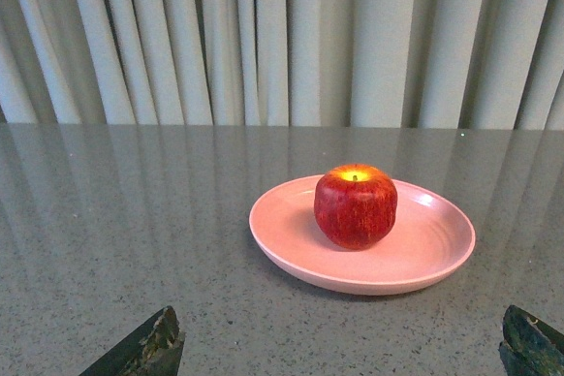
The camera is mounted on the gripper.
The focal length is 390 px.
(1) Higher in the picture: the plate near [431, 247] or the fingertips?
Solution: the plate near [431, 247]
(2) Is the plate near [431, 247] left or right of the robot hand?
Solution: right
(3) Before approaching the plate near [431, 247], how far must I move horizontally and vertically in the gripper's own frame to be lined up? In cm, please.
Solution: right 11 centimeters; down 12 centimeters
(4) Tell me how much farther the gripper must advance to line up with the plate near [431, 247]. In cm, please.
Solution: 21 centimeters
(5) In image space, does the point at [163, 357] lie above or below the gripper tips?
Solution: below
